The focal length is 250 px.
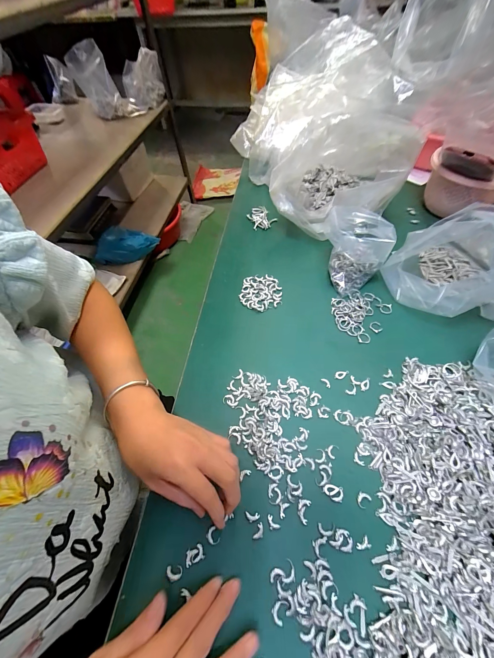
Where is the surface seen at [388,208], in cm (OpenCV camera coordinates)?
(26.6, -22.7, 47.6)

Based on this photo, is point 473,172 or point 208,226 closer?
point 473,172

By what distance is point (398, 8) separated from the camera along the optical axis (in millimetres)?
599

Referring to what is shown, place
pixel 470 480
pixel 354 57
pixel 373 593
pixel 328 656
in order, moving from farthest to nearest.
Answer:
1. pixel 354 57
2. pixel 470 480
3. pixel 373 593
4. pixel 328 656

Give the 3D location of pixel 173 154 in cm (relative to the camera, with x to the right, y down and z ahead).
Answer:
(-59.6, -142.2, 206.6)

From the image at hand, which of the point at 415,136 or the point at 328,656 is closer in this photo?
the point at 328,656

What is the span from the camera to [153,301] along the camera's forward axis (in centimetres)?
135.1

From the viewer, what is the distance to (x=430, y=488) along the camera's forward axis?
248mm

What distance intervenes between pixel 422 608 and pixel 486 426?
181mm

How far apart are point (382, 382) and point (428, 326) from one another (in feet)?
0.41

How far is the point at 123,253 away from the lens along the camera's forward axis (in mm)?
1140

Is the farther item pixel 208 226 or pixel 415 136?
pixel 208 226

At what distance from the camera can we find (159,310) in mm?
1315

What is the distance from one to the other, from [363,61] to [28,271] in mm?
697

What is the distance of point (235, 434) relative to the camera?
0.962 feet

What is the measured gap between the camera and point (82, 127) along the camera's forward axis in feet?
3.90

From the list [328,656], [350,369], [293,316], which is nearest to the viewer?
[328,656]

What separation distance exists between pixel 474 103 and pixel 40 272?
78.1 centimetres

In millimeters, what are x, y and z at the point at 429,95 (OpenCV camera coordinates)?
(371, -477, 517)

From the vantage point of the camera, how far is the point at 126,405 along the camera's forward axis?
0.837 ft

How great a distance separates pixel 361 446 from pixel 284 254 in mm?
325

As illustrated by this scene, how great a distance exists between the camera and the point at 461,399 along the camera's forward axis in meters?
0.29

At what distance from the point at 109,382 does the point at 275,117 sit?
58.5 cm
